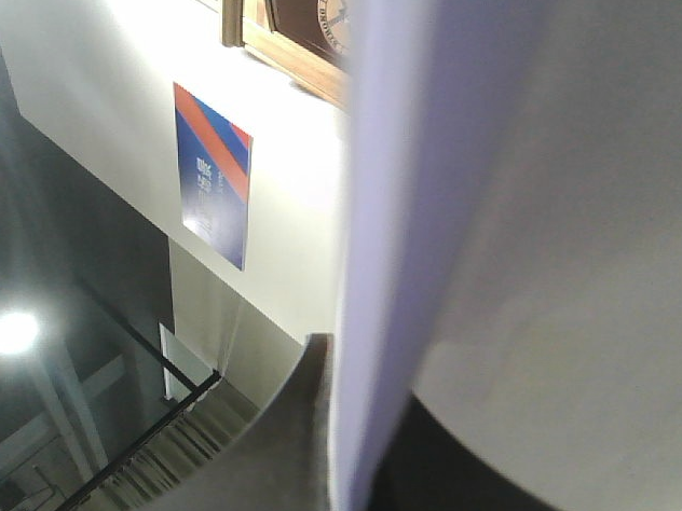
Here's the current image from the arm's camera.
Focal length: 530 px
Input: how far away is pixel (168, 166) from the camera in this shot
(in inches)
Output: about 67.0 in
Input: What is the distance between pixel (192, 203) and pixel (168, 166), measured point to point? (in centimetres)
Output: about 13.8 cm
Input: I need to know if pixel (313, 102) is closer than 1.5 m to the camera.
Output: yes
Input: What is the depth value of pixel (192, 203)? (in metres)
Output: about 1.736 m
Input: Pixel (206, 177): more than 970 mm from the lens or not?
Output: yes
